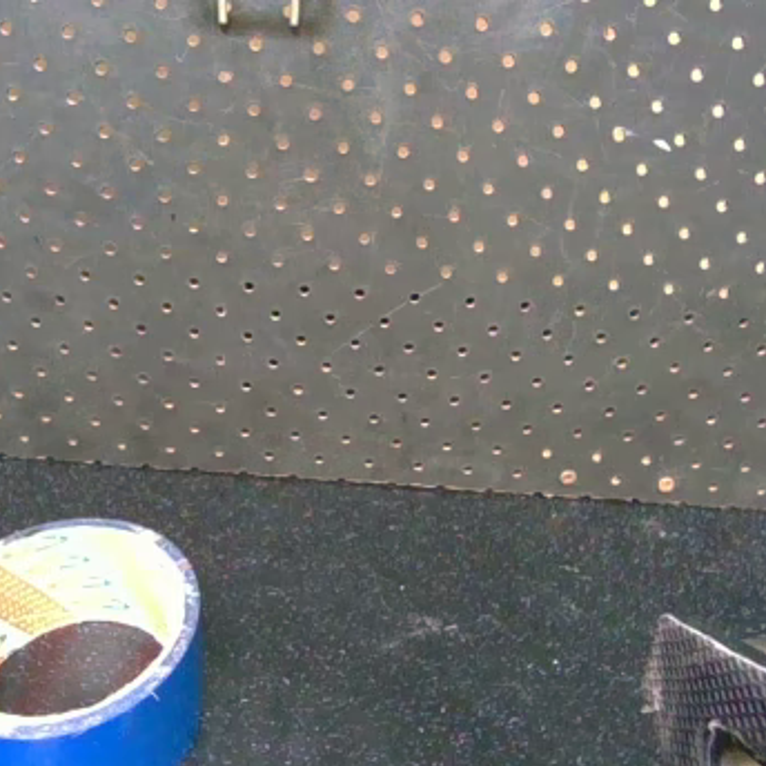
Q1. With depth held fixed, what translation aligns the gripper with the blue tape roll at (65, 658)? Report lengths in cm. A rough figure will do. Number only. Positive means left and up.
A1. (+10, -14)

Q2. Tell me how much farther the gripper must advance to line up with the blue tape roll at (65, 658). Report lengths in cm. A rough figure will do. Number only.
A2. 13

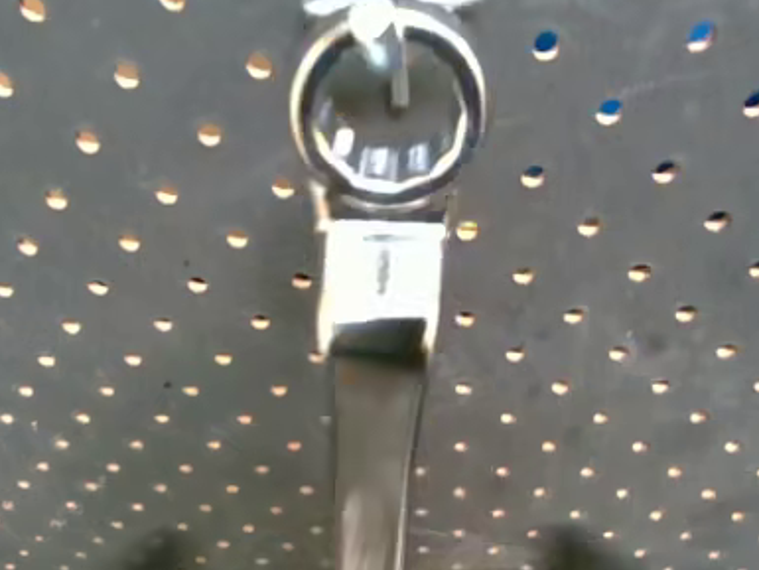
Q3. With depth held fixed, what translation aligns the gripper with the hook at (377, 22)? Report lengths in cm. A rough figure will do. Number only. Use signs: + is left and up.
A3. (+0, +7)

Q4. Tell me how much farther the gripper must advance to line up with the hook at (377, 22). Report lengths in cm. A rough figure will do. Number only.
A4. 5

